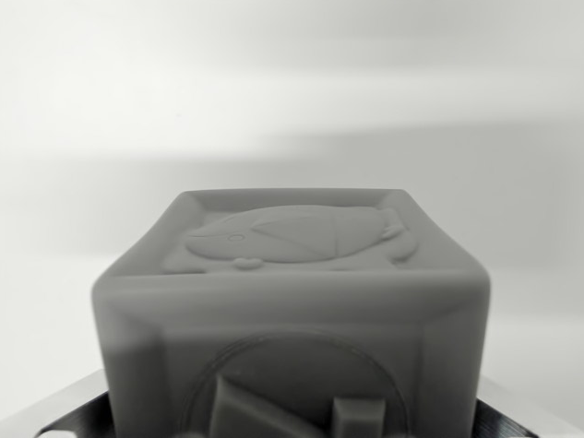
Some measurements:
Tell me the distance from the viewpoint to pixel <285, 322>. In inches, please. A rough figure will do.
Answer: 3 in
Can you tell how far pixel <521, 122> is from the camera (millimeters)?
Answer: 176 mm
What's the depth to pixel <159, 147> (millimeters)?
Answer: 182 mm
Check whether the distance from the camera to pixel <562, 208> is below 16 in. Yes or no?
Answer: Yes
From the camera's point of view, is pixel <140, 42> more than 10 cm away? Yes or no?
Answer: Yes
